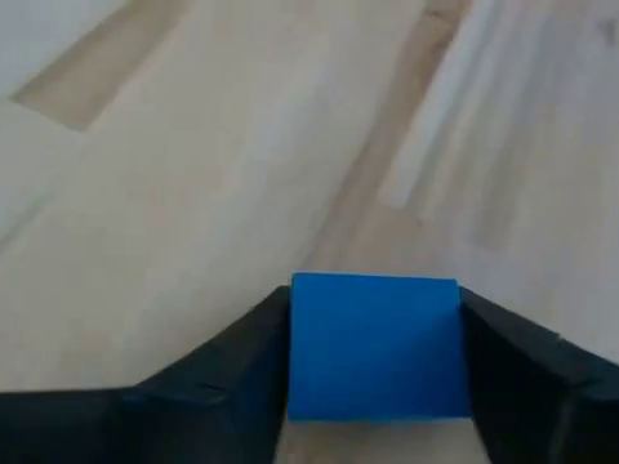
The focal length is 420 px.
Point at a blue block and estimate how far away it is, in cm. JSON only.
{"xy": [375, 358], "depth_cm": 8.9}
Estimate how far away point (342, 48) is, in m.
0.143
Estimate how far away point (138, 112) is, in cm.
13.2
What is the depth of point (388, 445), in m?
0.097
